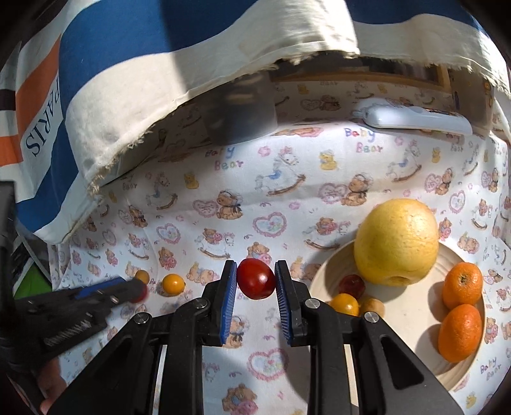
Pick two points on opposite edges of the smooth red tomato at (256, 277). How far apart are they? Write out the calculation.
Actual span ≈ 2.6 cm
Edge pixels: (256, 258), (256, 300)
Span in pixels = 300 - 258 = 42 px
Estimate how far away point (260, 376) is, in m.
0.125
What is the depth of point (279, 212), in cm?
20.3
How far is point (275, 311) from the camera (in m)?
0.181
